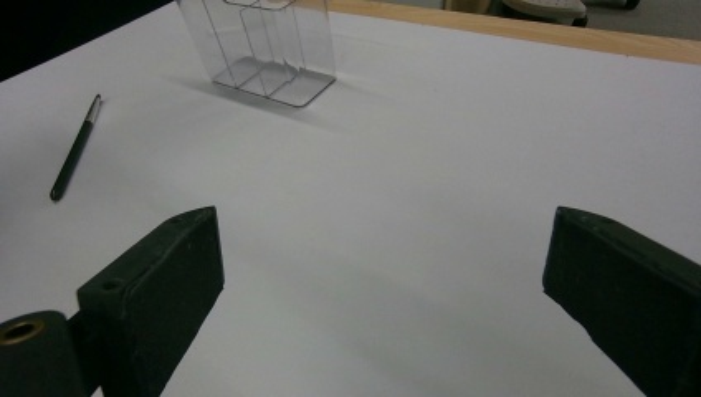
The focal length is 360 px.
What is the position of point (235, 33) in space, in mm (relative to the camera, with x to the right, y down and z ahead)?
(-96, -137, 299)

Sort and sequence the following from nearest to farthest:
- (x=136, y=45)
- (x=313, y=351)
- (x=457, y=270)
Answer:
(x=313, y=351) → (x=457, y=270) → (x=136, y=45)

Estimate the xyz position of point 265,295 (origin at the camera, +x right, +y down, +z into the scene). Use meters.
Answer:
(-0.047, 0.055, 0.201)

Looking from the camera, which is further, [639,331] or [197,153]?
[197,153]

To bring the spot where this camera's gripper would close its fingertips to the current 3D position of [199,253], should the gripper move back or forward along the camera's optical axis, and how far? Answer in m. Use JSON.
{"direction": "back", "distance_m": 0.034}

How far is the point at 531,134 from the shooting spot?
0.267 metres

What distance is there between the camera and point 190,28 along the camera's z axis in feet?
1.084

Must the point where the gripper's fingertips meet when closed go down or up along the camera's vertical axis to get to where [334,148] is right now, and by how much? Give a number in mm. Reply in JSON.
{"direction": "up", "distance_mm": 45}

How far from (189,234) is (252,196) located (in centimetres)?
18.4

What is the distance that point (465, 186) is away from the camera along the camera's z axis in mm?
240

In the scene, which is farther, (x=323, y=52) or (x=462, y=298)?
(x=323, y=52)

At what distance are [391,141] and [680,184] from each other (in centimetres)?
18.6

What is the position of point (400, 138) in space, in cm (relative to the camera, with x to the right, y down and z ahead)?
(4.0, -4.7, 28.1)

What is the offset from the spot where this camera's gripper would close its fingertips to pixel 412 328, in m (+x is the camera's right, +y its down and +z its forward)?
(0.023, 0.059, 0.068)

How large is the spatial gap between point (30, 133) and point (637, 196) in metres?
0.503

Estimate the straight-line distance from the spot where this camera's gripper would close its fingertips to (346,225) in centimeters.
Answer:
11.7

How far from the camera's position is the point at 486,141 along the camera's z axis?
267 mm

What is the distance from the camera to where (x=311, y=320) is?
0.618ft

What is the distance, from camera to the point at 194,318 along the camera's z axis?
76 mm

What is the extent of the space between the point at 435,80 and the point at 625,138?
15.5cm

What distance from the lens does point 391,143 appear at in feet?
0.911

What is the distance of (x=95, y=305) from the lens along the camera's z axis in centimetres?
5.6

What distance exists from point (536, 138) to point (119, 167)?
328mm

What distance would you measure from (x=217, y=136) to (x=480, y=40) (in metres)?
0.281

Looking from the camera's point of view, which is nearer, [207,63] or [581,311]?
[581,311]

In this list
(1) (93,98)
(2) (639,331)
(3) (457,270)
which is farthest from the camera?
(1) (93,98)

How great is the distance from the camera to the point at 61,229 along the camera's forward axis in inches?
9.93
